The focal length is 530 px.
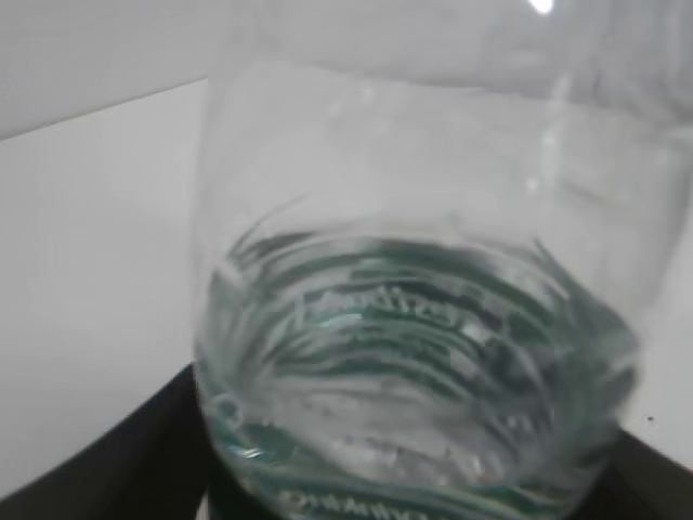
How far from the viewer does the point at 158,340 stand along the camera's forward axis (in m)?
0.20

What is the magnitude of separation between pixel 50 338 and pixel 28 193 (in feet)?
0.44

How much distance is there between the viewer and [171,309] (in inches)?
8.68

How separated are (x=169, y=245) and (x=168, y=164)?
0.11 m

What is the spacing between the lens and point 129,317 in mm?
213

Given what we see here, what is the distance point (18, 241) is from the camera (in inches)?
10.02

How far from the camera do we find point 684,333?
23.2 cm

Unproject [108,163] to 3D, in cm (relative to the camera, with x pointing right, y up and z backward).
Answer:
(-15.3, 5.1, -34.6)

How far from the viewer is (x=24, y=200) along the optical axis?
291mm

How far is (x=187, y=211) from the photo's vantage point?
296mm

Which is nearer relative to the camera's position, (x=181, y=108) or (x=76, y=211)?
(x=76, y=211)

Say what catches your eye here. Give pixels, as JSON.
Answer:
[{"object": "bottle", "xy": [417, 314]}]

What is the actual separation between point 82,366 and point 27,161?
0.20 meters

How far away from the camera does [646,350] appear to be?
0.721ft

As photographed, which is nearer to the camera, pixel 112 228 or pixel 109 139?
pixel 112 228

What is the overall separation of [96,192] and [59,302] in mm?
109

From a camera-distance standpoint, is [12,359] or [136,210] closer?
[12,359]

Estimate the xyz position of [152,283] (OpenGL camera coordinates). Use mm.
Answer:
(-85, -18, -235)
